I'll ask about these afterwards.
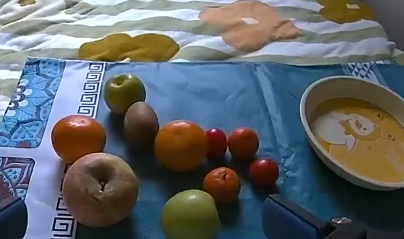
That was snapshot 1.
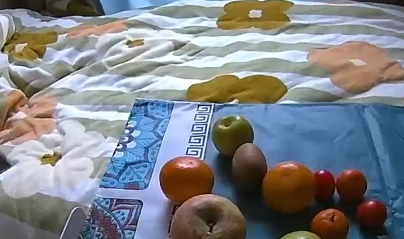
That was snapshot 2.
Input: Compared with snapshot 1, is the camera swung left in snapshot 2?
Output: yes
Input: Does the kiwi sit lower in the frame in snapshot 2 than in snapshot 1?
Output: yes
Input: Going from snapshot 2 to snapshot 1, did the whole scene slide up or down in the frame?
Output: up
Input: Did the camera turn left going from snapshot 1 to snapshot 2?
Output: yes
